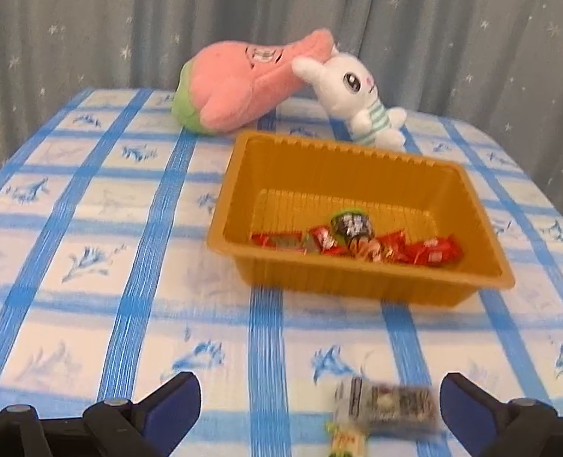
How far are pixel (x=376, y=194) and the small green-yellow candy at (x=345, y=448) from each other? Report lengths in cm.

32.6 centimetres

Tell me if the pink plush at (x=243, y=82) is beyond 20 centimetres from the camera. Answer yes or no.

yes

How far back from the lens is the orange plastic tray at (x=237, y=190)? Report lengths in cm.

43.0 centimetres

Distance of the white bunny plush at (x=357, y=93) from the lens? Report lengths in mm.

584 millimetres

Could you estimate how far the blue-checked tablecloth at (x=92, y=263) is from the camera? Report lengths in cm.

40.6 centimetres

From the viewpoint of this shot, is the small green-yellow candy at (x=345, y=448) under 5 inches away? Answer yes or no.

no

